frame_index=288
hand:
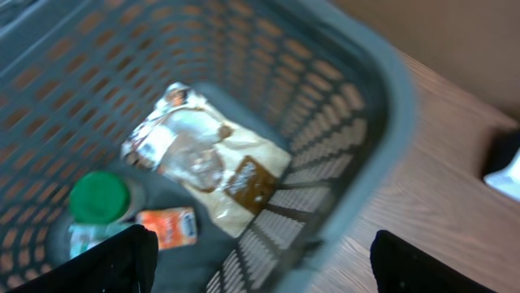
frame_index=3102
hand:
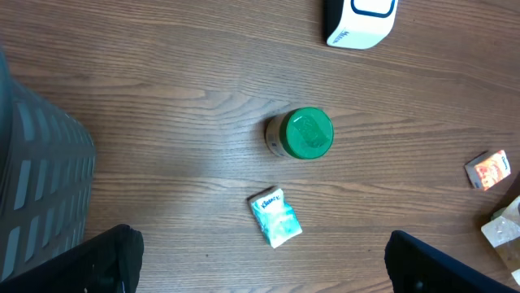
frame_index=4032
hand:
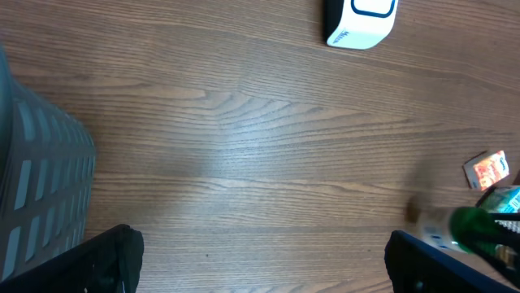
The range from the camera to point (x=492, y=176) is 49.3 centimeters.
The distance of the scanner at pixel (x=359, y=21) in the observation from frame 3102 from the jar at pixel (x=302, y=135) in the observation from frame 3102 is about 19.4 centimeters.
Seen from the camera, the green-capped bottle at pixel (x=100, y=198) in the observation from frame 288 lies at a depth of 32.5 centimeters.
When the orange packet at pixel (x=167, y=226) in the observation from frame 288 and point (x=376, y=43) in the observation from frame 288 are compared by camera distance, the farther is the orange packet at pixel (x=167, y=226) in the observation from frame 288.
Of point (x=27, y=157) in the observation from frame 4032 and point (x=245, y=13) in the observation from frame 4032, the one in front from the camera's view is point (x=27, y=157) in the observation from frame 4032.
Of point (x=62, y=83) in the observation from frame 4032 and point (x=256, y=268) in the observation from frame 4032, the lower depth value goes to point (x=62, y=83) in the observation from frame 4032.
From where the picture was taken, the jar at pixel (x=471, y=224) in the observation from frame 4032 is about 36.9 centimeters away.
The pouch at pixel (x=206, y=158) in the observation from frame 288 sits 39.9 centimeters from the camera.
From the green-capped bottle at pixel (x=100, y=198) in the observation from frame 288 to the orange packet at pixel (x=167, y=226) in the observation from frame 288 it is 9.1 centimeters.
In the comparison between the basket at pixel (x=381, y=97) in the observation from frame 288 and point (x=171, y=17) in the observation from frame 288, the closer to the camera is the basket at pixel (x=381, y=97) in the observation from frame 288.
